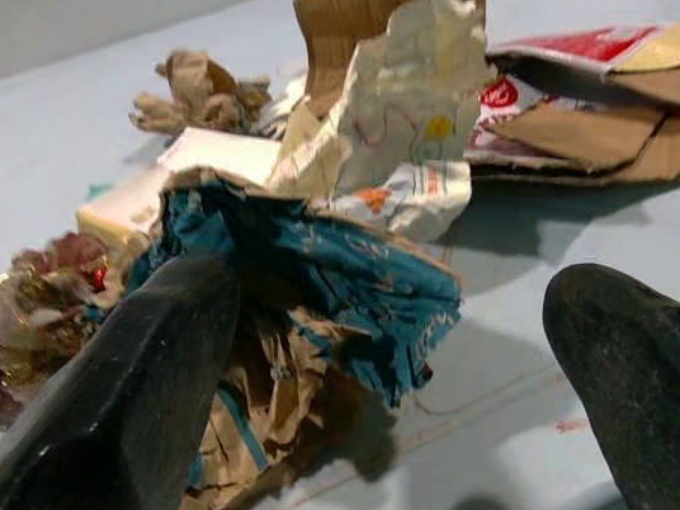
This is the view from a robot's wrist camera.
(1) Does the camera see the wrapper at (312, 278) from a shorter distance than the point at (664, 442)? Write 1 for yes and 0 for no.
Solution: 0
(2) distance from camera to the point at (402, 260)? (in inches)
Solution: 5 inches
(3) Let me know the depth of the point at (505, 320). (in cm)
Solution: 17 centimetres
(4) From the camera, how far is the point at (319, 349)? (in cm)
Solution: 13 centimetres
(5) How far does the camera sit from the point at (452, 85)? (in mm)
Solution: 193 millimetres
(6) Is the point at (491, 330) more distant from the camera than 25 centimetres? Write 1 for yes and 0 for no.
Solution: 0
